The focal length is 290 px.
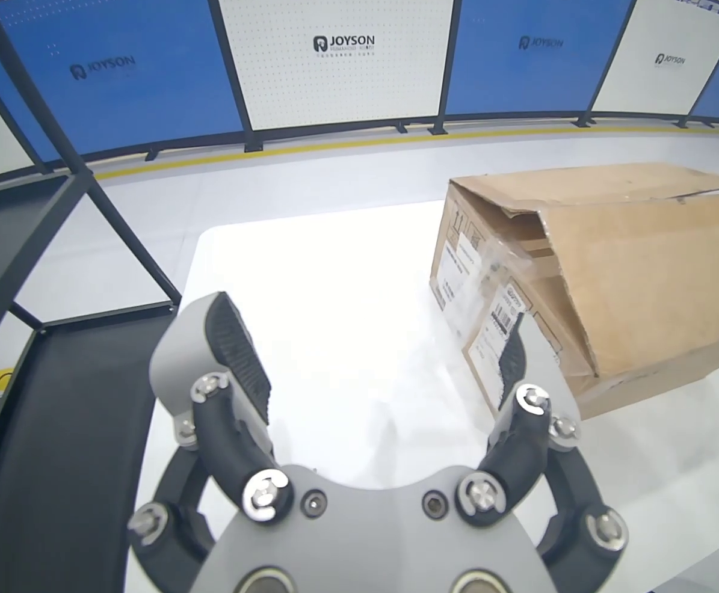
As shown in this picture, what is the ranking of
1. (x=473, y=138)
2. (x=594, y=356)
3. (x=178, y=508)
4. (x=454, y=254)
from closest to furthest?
(x=178, y=508) < (x=594, y=356) < (x=454, y=254) < (x=473, y=138)

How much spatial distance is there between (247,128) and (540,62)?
2.292 metres

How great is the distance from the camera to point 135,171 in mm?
2074

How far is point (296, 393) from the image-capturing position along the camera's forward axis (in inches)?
12.91

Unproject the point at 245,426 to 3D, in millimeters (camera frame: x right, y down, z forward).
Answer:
(-30, 34, 76)

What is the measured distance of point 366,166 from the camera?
79.35 inches

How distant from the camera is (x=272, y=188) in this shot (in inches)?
73.79

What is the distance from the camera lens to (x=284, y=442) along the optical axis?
0.964 ft

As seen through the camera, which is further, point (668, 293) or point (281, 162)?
point (281, 162)

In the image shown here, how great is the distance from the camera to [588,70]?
2.109m

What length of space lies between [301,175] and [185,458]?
82.74 inches

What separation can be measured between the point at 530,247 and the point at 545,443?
205 mm

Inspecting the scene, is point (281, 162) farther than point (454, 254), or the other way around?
point (281, 162)

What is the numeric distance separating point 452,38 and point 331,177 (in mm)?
1279

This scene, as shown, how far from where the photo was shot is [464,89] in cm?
216.1

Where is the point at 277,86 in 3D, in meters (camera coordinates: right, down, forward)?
(-0.571, -1.440, 1.973)

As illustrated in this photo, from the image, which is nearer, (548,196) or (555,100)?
(548,196)

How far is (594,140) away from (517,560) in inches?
128.51

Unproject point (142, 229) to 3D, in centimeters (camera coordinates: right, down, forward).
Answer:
(-121.5, -37.6, 163.0)

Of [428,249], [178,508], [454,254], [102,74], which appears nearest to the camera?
[178,508]

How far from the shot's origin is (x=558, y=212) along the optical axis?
0.625 feet

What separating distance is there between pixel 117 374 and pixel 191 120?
6.903 ft

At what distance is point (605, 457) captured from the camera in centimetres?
26.5
